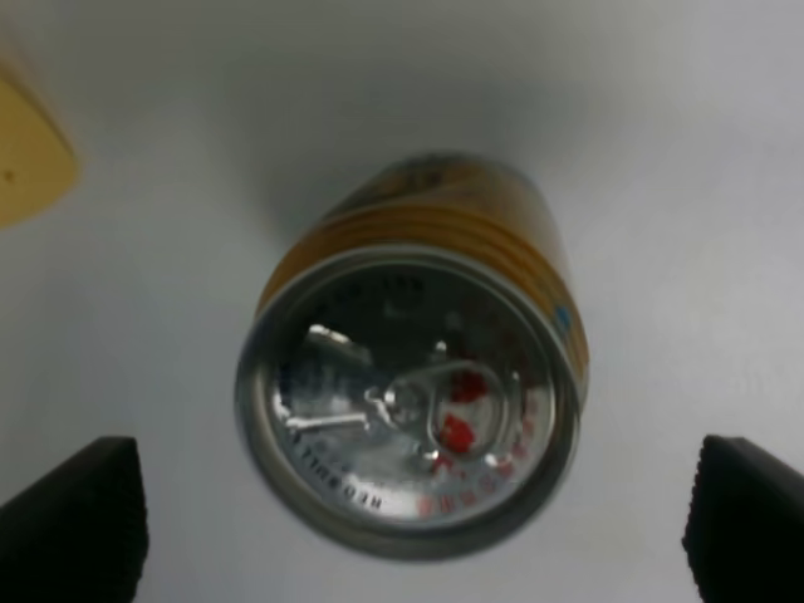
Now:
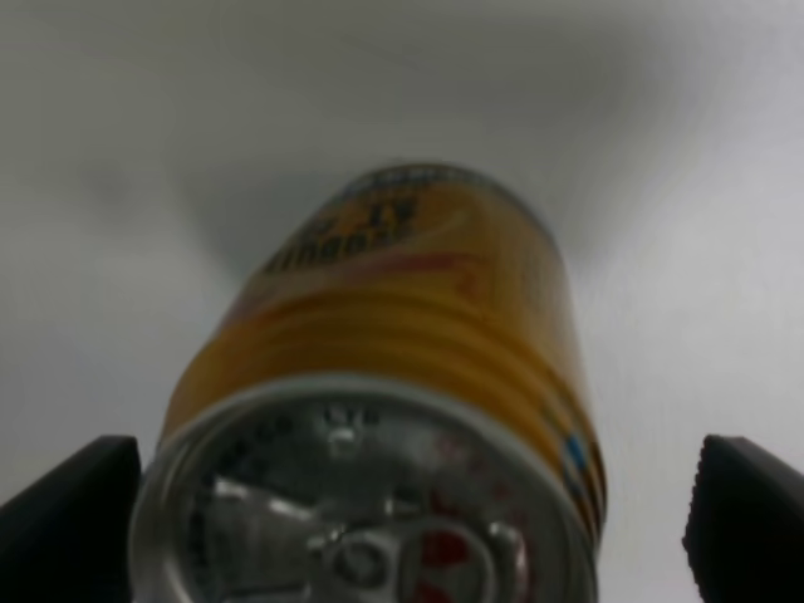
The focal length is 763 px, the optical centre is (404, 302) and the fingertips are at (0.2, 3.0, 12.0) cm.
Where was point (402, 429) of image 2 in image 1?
[439, 292]
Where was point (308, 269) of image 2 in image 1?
[362, 207]
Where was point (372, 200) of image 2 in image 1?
[407, 173]
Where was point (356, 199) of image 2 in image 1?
[394, 173]
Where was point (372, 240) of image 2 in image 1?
[409, 192]
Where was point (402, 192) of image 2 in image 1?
[429, 169]
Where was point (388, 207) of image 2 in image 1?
[419, 177]
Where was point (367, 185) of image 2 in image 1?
[403, 165]
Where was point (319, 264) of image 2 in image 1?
[370, 204]
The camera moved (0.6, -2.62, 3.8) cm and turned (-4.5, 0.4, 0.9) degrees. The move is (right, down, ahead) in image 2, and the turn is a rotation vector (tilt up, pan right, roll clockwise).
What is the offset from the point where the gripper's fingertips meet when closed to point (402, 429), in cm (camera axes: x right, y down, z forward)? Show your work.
Match in image 1: (439, 292)
Lens distortion: small
With the camera's turn undone = (439, 292) rotated by (4.5, -0.4, -0.9) degrees = (433, 231)
Shift in y = 231 − 429 = -198 px
Pixels from centre = 231 − 302 = -71 px
Depth = (focal length × move down − pixels from centre × move ahead) ÷ shift = (763 × (-2.62) − (-71) × 3.8) ÷ (-198) = (-1999.06 − (-269.8)) ÷ (-198) = -1729.26 ÷ (-198) = 8.7 cm
Right of the camera = (x − centre x) × depth ÷ focal length = (402 − 404) × 8.7 ÷ 763 = 0.0 cm
Down from the camera = (y − centre y) × depth ÷ focal length = (429 − 302) × 8.7 ÷ 763 = 1.4 cm
Offset = (right, down, depth) − fingertips = (0.0, 1.4, 8.7) − (0.2, 3.0, 12.0) = (-0.2, -1.6, -3.3) cm
Between the fingers? no
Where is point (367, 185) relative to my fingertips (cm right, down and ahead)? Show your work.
Match in image 1: (403, 165)
Lens distortion: small
With the camera's turn undone = (403, 165) rotated by (4.5, -0.4, -0.9) degrees = (395, 102)
Shift in y = 102 − 185 = -83 px
Pixels from centre = 102 − 302 = -200 px
Depth = (focal length × move down − pixels from centre × move ahead) ÷ shift = (763 × (-2.62) − (-200) × 3.8) ÷ (-83) = (-1999.06 − (-760)) ÷ (-83) = -1239.06 ÷ (-83) = 14.9 cm
Right of the camera = (x − centre x) × depth ÷ focal length = (367 − 404) × 14.9 ÷ 763 = -0.7 cm
Down from the camera = (y − centre y) × depth ÷ focal length = (185 − 302) × 14.9 ÷ 763 = -2.3 cm
Offset = (right, down, depth) − fingertips = (-0.7, -2.3, 14.9) − (0.2, 3.0, 12.0) = (-0.9, -5.3, 2.9) cm
Between the fingers? no
